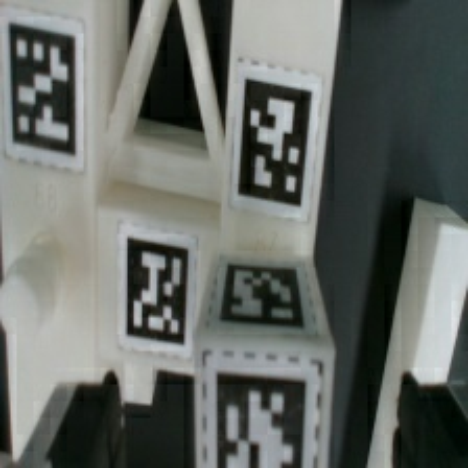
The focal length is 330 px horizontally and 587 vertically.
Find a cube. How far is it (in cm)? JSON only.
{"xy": [266, 347], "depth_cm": 6.9}
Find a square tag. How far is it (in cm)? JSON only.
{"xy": [42, 55], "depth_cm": 10.1}
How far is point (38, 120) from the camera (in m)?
0.10
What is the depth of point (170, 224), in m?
0.11
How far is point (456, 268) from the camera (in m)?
0.18
